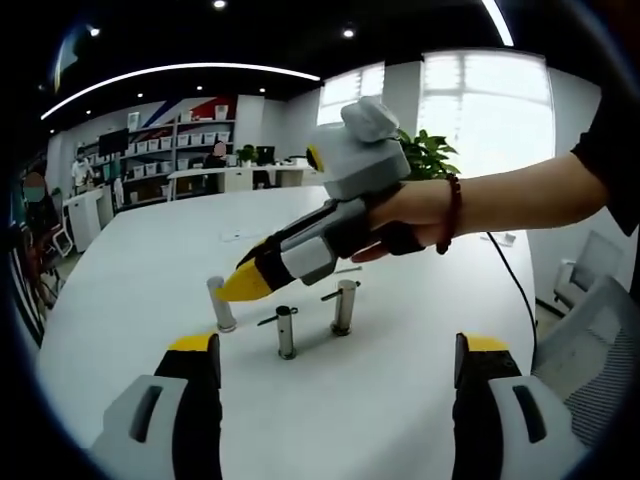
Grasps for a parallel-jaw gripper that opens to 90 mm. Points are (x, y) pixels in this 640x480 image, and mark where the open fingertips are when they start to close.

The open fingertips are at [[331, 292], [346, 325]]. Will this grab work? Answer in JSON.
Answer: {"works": true}

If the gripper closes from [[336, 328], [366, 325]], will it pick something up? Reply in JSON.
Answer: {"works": false, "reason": "misses"}

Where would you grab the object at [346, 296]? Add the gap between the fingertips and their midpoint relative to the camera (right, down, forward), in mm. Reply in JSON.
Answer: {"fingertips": [[309, 309], [363, 307]], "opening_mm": 60, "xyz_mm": [4, 70, 222]}

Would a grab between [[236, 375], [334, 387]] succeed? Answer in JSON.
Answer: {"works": false, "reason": "misses"}

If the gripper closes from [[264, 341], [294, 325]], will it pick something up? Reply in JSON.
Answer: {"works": true}

